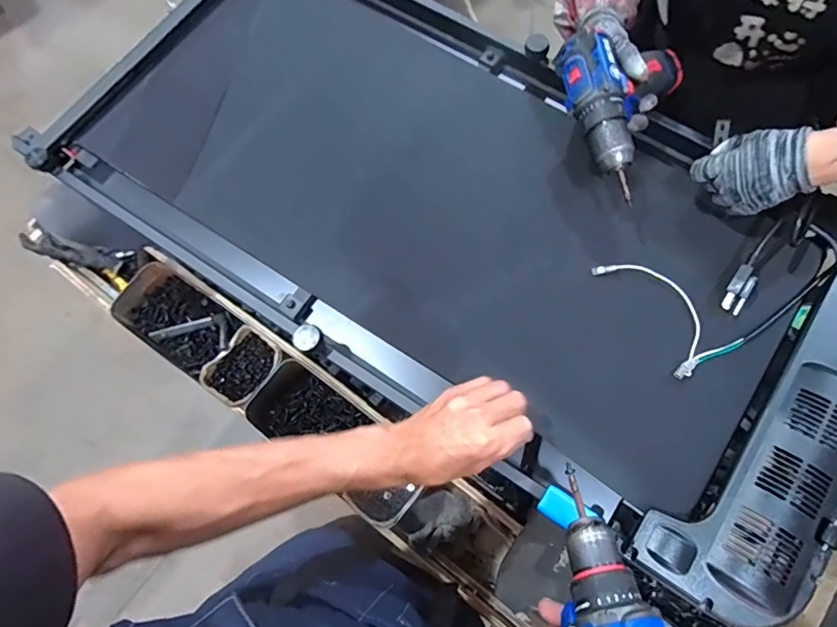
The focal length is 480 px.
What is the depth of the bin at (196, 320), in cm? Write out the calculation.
Edges: (133, 277), (226, 349)
Physical size ≈ 21.0 cm
Size in pixels = √((226 - 133)² + (349 - 277)²) = 118 px
Depth = focal length × physical size / size in pixels = 480 × 21.0 / 118 = 85.4 cm
